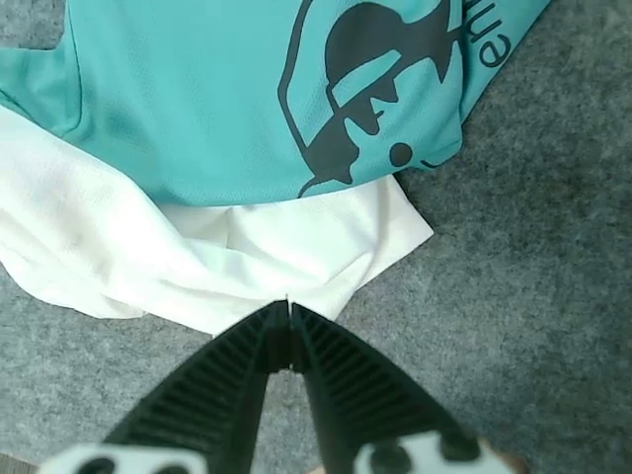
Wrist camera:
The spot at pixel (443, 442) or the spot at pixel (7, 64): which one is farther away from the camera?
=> the spot at pixel (7, 64)
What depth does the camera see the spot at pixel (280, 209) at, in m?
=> approx. 0.190 m
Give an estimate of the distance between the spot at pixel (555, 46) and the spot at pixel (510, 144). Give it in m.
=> approx. 0.045 m
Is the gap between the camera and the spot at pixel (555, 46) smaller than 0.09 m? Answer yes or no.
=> no
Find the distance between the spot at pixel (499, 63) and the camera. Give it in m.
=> approx. 0.186 m
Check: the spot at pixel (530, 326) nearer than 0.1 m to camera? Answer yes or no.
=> no
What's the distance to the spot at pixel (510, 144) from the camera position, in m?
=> approx. 0.204 m
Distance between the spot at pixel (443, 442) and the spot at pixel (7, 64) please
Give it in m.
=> approx. 0.227 m
